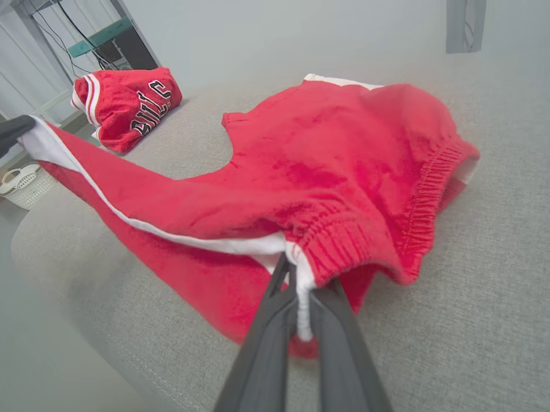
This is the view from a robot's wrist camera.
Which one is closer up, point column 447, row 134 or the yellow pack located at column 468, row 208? not in view
Between point column 408, row 134 and point column 432, row 292, which is further from where the shot was taken? point column 408, row 134
Where in the image do you see any garment, and how far from the camera (in cm)? column 335, row 166, 20.1cm
Under 20cm from the camera, point column 100, row 306? no
